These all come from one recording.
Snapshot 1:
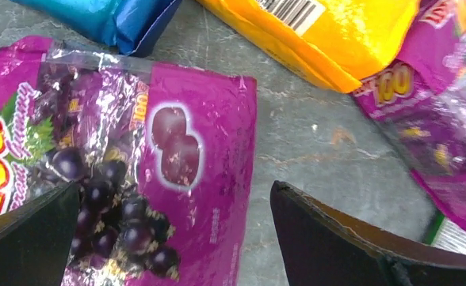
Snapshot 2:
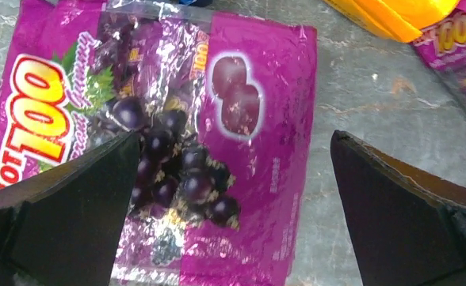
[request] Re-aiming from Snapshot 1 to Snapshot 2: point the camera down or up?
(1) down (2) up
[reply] (1) down
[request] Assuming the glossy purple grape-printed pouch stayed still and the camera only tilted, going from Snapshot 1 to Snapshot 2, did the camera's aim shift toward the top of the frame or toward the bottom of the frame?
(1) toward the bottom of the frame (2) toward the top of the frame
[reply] (1) toward the bottom of the frame
